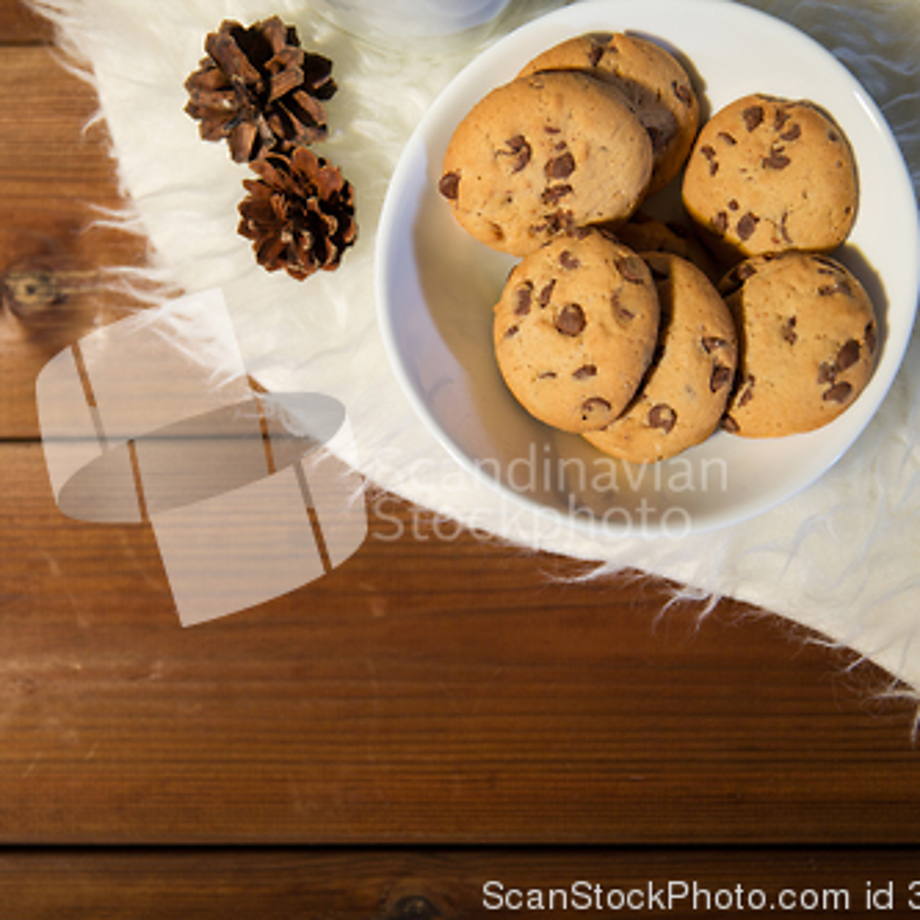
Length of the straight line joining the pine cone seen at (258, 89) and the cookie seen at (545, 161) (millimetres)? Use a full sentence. In the real scene, the pine cone seen at (258, 89) and the cookie seen at (545, 161) are separated by 113 mm, point to point.
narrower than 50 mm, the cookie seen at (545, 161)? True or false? False
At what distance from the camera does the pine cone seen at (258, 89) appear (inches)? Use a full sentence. The range from the camera to the pine cone seen at (258, 89) is 14.0 in.
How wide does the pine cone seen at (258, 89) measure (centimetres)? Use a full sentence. The real width of the pine cone seen at (258, 89) is roughly 4.6 cm.
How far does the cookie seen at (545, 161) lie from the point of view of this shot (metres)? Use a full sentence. From the viewpoint of this photo, the cookie seen at (545, 161) is 0.301 m away.
